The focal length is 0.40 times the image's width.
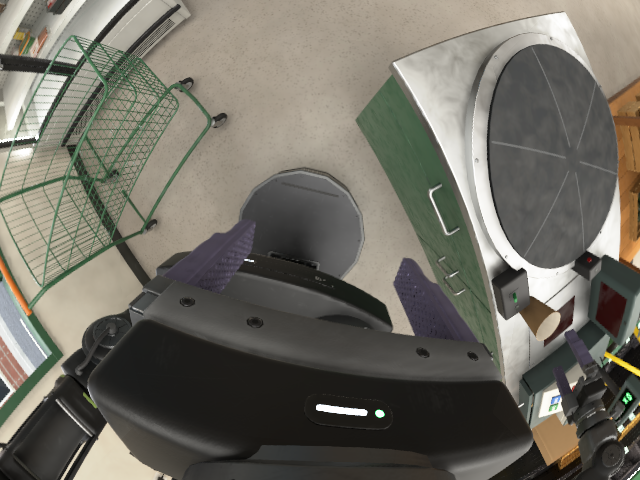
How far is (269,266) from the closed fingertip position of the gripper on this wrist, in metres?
0.267

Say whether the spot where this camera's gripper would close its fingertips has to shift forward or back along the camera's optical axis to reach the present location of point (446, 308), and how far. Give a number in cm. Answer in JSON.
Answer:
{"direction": "back", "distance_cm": 6.6}

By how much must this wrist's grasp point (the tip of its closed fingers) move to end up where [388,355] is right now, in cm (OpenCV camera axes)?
(1.4, 2.2, -12.1)

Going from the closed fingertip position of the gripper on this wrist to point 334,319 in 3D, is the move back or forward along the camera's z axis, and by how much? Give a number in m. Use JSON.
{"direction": "forward", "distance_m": 0.225}

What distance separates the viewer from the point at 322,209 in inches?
43.31

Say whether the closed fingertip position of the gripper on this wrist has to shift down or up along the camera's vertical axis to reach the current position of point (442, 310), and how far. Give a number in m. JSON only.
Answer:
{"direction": "down", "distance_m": 0.026}

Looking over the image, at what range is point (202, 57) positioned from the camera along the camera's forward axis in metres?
1.076

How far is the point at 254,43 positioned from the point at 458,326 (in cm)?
150.9

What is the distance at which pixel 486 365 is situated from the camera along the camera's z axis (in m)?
0.065

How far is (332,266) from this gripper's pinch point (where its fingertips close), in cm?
101.0

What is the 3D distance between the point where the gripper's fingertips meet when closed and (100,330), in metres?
0.335

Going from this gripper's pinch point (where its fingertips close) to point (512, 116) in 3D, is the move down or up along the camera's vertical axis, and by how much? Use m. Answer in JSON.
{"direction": "up", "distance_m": 0.230}

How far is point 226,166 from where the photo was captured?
1.290 metres

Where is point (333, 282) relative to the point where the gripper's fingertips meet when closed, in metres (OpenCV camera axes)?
(0.019, 0.066, 0.267)

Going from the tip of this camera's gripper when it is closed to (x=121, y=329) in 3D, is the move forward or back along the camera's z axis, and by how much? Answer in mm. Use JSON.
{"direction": "forward", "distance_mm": 81}

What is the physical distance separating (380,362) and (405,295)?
0.356ft

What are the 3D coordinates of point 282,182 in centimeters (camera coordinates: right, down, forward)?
(-16.0, -24.6, 106.5)

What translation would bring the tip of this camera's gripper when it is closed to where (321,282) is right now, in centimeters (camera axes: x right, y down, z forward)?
(-0.3, 6.3, 25.0)

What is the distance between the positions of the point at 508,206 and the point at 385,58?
112.0 cm

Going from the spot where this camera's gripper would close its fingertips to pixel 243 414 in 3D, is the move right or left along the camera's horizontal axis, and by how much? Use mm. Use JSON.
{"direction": "left", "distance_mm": 20}
